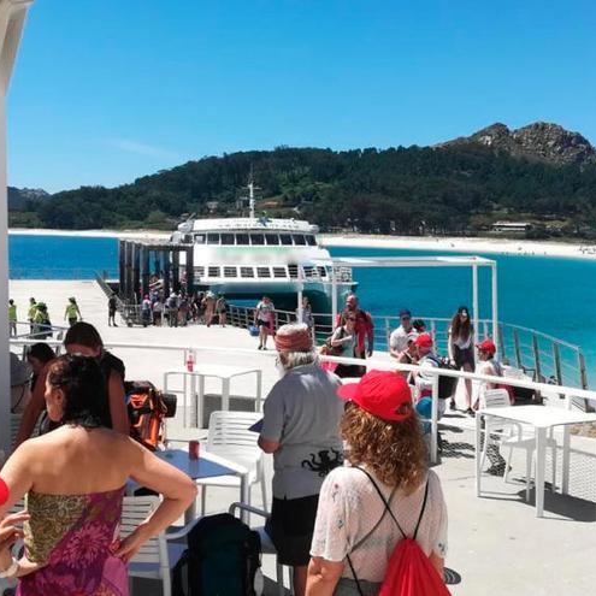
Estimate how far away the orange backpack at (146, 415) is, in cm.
500.4
